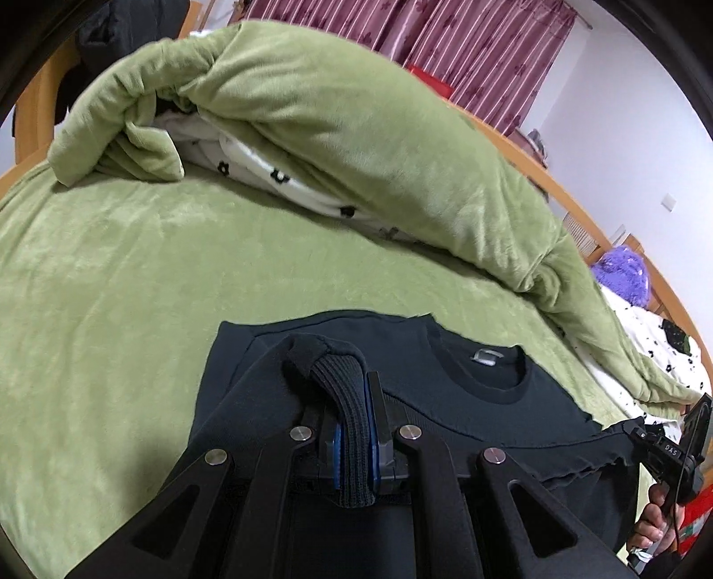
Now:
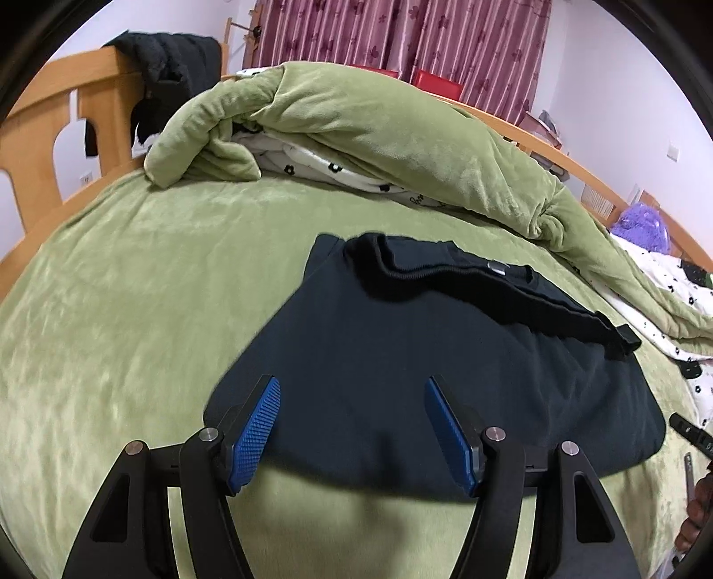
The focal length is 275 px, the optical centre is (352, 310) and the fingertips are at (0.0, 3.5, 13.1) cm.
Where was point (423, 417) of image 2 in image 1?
out of view
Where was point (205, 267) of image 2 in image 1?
[69, 357]
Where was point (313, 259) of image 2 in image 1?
[213, 377]
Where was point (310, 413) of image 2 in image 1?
out of view
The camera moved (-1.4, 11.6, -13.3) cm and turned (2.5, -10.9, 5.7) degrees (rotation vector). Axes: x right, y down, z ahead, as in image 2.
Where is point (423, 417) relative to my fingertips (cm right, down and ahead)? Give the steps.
In image 1: out of view, so can't triangulate
Depth by eye ≈ 18.8 cm
Right of the camera ≈ 5.3 cm
Down from the camera ≈ 8.0 cm
Offset = (right, down, depth) - fingertips = (5.3, 8.0, 18.8) - (0.0, 3.5, 13.1) = (5.3, 4.5, 5.7) cm
Between the fingers? no
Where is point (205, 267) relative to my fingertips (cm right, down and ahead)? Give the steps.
In image 1: (69, 357)
Lens distortion: too large to triangulate
Depth by eye ≈ 29.4 cm
Right of the camera ≈ -17.6 cm
Down from the camera ≈ -5.1 cm
Offset = (right, down, depth) - fingertips = (-17.6, -5.1, 29.4) - (0.0, 3.5, 13.1) = (-17.6, -8.6, 16.3) cm
Between the fingers? no
